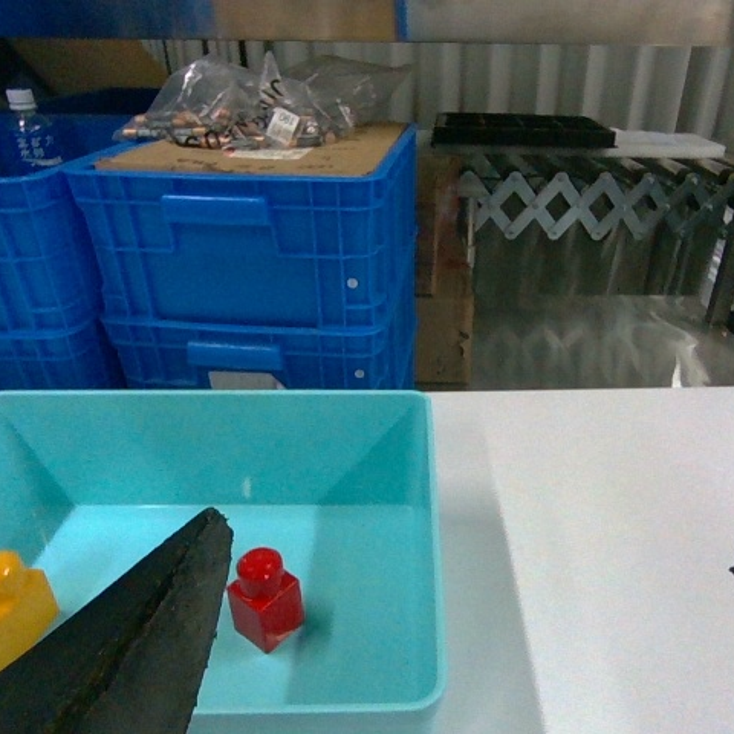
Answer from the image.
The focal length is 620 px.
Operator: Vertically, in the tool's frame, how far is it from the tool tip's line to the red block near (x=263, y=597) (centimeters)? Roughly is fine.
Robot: 21 down
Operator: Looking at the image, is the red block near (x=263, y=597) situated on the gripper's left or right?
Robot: left
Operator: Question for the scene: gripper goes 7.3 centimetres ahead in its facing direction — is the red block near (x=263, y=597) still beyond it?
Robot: yes
